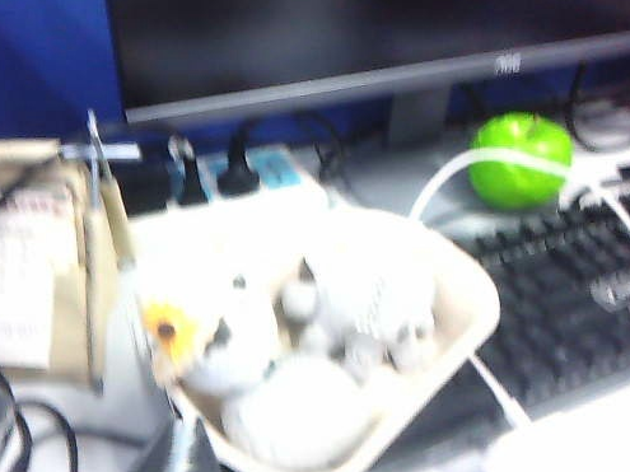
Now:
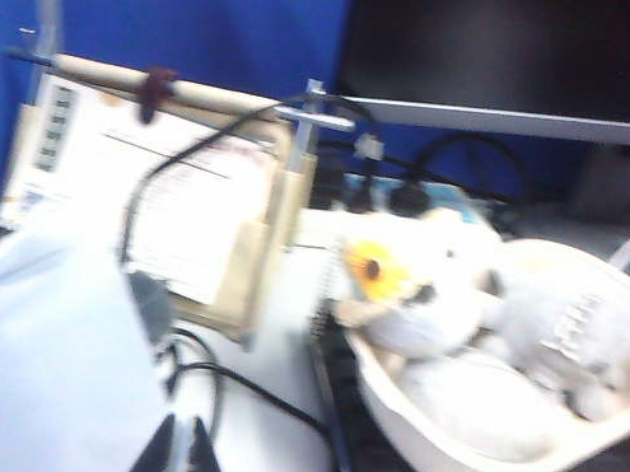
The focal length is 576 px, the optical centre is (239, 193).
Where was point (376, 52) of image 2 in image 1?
[150, 61]
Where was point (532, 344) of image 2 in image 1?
[344, 325]
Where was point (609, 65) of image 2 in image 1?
[374, 21]
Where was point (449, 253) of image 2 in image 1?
[240, 285]
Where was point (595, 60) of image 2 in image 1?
[360, 19]
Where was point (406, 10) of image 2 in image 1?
[167, 14]
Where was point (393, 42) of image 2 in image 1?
[165, 48]
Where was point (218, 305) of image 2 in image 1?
[56, 364]
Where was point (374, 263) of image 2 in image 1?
[167, 324]
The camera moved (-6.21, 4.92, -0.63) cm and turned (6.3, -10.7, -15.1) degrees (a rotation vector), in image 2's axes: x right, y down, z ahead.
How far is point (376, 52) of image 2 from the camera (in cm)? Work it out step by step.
Match in image 1: (150, 61)
Lens distortion: small
Corrected for the turn = (150, 61) rotated by (-6.3, 10.7, 15.1) degrees = (286, 122)
Disparity in x = 286 - 376 = -90 px
Pixels from centre = 286 - 239 = 47 px
Depth = (focal length * move right - pixels from centre * move ahead) / disparity = (576 * (-6.21) - 47 * (-0.63)) / (-90) = (-3576.96 - (-29.61)) / (-90) = -3547.35 / (-90) = 39.4 cm
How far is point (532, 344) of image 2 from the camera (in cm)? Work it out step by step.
Match in image 1: (344, 325)
Lens distortion: small
Corrected for the turn = (344, 325) rotated by (-6.3, 10.7, 15.1) degrees = (414, 441)
Disparity in x = 414 - 532 = -118 px
Pixels from centre = 414 - 239 = 175 px
Depth = (focal length * move right - pixels from centre * move ahead) / disparity = (576 * (-6.21) - 175 * (-0.63)) / (-118) = (-3576.96 - (-110.25)) / (-118) = -3466.71 / (-118) = 29.4 cm
